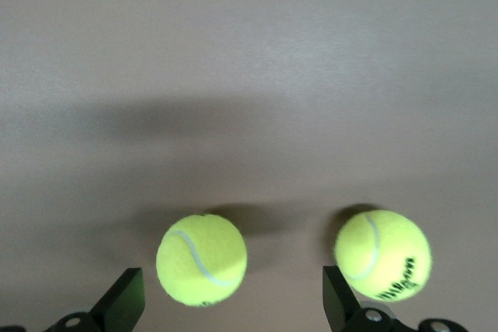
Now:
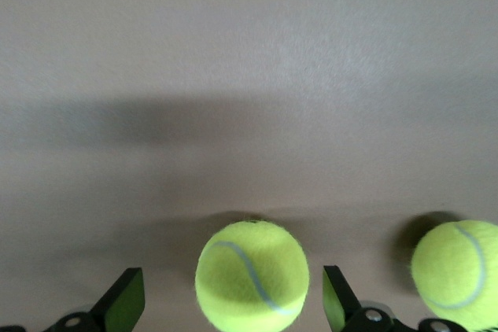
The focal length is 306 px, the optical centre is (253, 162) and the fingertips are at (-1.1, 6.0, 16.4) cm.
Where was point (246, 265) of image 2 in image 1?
[191, 249]
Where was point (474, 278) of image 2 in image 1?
[370, 255]
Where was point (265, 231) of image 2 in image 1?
[208, 222]
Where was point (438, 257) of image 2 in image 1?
[350, 240]
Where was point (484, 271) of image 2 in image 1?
[378, 249]
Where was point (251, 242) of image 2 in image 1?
[195, 231]
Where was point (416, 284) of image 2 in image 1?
[338, 262]
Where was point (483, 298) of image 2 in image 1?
[376, 270]
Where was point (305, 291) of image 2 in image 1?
[243, 269]
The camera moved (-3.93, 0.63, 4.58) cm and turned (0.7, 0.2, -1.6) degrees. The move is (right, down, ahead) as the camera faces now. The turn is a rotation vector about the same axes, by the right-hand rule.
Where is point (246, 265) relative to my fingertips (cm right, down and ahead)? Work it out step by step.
In image 1: (191, 249)
Lens distortion: small
Corrected for the turn = (191, 249) rotated by (-0.7, -0.2, 1.6) degrees = (187, 251)
Shift in x = 187 − 246 = -59 px
Pixels from centre = 187 − 253 = -66 px
Depth = (focal length × move right − pixels from centre × move ahead) / shift = (306 × (-3.93) − (-66) × 4.58) / (-59) = (-1202.58 − (-302.28)) / (-59) = -900.3 / (-59) = 15.3 cm
Right of the camera = (x − centre x) × depth / focal length = (246 − 253) × 15.3 / 306 = -0.4 cm
Down from the camera = (y − centre y) × depth / focal length = (265 − 162) × 15.3 / 306 = 5.2 cm
From the fingertips = (right, down, depth) − fingertips = (-0.4, 5.2, 15.3) − (-1.1, 6.0, 16.4) = (0.7, -0.8, -1.1) cm
Between the fingers? yes
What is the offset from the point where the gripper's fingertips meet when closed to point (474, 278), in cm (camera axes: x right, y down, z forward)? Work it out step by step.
In image 1: (370, 255)
Lens distortion: small
Corrected for the turn = (370, 255) rotated by (-0.7, -0.2, 1.6) degrees = (367, 262)
Shift in x = 367 − 474 = -107 px
Pixels from centre = 367 − 253 = 114 px
Depth = (focal length × move right − pixels from centre × move ahead) / shift = (306 × (-3.93) − 114 × 4.58) / (-107) = (-1202.58 − 522.12) / (-107) = -1724.7 / (-107) = 16.1 cm
Right of the camera ≈ 11.8 cm
Down from the camera ≈ 6.2 cm
From the fingertips = (right, down, depth) − fingertips = (11.8, 6.2, 16.1) − (-1.1, 6.0, 16.4) = (12.9, 0.2, -0.3) cm
Between the fingers? no
